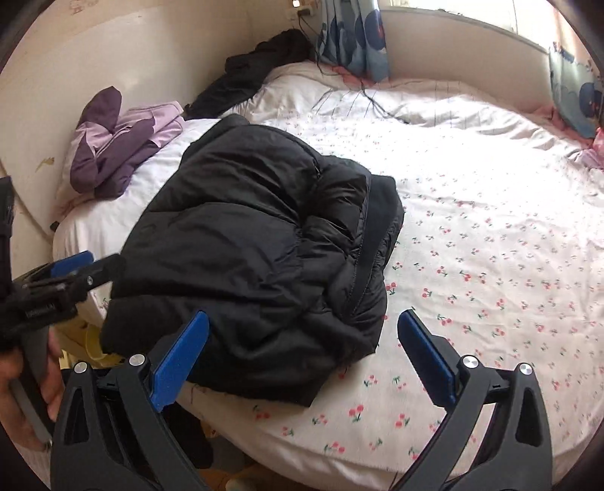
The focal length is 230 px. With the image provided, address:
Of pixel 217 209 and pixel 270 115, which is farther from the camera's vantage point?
pixel 270 115

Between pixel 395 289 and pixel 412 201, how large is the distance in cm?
19.4

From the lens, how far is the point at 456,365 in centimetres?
6.4

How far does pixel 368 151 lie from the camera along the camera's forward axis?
541 mm

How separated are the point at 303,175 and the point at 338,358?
7.10 inches

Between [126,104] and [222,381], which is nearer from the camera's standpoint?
[222,381]

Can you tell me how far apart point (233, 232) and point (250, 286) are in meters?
0.049

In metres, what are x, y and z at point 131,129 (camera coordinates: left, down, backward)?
(0.424, -0.298, -0.413)

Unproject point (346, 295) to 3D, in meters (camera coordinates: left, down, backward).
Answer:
(-0.043, 0.043, -0.208)

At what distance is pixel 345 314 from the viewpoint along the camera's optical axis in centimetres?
20.4

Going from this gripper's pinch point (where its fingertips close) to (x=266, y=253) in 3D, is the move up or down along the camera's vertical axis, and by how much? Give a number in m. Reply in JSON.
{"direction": "up", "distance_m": 0.032}

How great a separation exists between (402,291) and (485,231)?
0.212 metres

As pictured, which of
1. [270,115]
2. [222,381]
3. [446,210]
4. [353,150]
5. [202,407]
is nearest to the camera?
[222,381]

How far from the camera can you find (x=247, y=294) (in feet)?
0.491

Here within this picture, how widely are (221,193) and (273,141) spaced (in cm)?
8.7

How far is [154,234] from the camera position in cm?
20.0

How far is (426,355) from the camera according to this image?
0.079 meters

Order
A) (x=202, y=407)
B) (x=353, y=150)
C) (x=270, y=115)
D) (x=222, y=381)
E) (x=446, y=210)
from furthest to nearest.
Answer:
(x=270, y=115) > (x=353, y=150) > (x=446, y=210) > (x=202, y=407) > (x=222, y=381)

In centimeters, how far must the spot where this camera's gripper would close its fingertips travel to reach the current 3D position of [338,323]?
6.7

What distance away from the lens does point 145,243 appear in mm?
195

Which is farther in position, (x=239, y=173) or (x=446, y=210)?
(x=446, y=210)

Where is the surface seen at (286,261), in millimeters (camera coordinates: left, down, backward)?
(10, 10, -170)

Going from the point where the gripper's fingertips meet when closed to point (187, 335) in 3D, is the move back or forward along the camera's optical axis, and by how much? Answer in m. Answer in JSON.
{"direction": "back", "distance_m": 0.037}

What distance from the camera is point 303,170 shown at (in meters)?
0.237

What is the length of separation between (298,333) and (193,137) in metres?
0.623

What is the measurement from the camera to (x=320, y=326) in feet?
0.577

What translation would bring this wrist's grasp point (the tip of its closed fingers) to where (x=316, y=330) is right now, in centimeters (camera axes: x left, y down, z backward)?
(-1.2, 2.8, -4.5)
